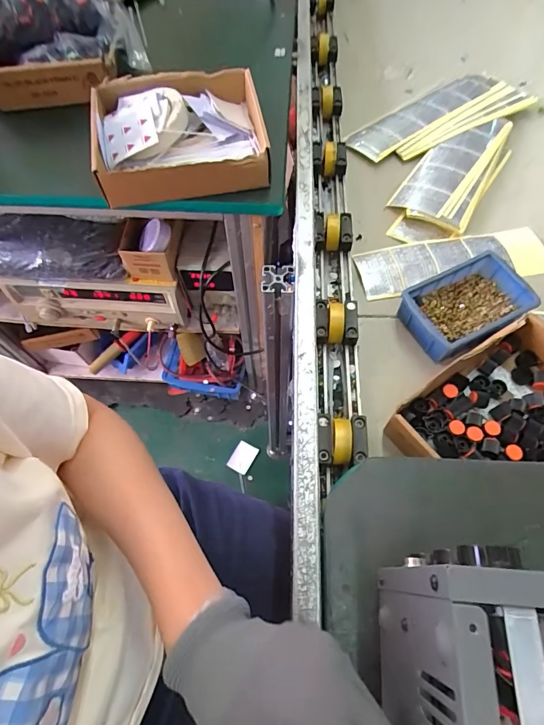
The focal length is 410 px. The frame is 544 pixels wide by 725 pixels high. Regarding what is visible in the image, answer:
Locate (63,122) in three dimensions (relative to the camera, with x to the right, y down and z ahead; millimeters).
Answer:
(-307, -354, 608)

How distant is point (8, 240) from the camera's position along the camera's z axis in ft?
2.37

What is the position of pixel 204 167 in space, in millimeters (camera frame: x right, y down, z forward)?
(-81, -235, 498)

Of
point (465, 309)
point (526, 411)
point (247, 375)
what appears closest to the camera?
point (526, 411)

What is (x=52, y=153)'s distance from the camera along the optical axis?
0.65 m

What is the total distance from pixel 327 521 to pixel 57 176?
26.46 inches

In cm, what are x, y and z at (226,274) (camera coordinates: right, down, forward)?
(-8.4, -16.2, 76.3)

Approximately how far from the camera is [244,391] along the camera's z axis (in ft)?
3.99

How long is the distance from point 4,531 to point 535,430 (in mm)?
492

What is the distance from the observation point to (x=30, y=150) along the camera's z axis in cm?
65.6

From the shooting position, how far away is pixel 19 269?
74.3cm

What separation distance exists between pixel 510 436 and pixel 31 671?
459 millimetres

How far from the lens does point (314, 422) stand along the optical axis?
395 millimetres

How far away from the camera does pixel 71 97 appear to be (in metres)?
0.60

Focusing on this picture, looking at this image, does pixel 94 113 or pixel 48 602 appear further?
pixel 94 113

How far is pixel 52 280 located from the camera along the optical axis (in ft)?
2.48

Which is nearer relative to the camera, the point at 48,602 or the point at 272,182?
the point at 48,602

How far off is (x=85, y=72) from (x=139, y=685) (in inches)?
28.79

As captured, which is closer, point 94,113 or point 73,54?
point 94,113

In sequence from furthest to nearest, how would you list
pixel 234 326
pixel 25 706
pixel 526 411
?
pixel 234 326 > pixel 526 411 > pixel 25 706

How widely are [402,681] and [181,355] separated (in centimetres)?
89.5

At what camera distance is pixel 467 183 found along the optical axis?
2.058ft

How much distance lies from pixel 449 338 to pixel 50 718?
493 millimetres
